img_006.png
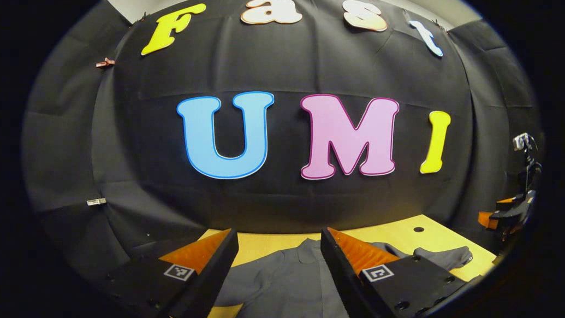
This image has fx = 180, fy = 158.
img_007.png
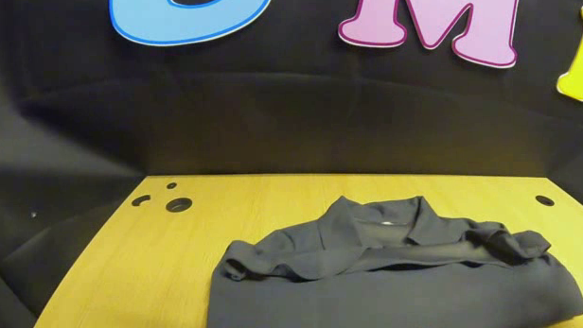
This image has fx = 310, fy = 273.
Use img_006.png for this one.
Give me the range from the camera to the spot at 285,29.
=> 0.465 m
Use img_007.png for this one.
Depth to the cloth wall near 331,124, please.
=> 0.558 m
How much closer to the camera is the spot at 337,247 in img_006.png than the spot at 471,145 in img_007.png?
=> 0.467 m
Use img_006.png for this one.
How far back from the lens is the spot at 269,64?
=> 0.490 m
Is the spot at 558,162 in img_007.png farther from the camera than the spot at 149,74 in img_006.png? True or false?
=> true
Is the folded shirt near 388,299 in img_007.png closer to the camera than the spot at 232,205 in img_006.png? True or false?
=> true
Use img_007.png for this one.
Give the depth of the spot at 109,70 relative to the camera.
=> 0.447 m
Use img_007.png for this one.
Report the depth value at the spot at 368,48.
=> 0.446 m
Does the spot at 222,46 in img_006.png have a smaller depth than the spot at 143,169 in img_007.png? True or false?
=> true
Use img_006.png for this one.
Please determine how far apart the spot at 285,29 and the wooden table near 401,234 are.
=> 1.037 m
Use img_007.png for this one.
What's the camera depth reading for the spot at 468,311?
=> 0.263 m
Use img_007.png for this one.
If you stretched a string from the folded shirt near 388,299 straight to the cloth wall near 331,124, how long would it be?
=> 0.366 m
